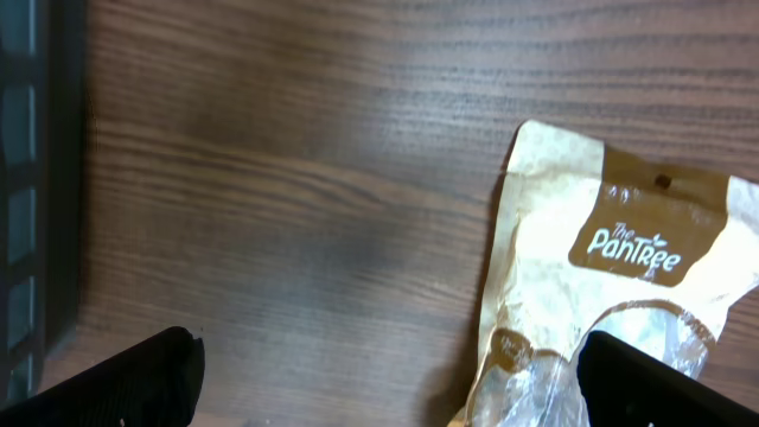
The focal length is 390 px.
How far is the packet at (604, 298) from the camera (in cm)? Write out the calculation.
True size ≈ 13.3 cm
Edge pixels: (487, 272), (723, 325)
Size in pixels = √((723 - 487)² + (325 - 272)²) = 242 px
Depth = focal length × true size / size in pixels = 390 × 13.3 / 242 = 21.4 cm
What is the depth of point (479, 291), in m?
0.213
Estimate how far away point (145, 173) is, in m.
0.186
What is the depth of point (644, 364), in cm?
7.4
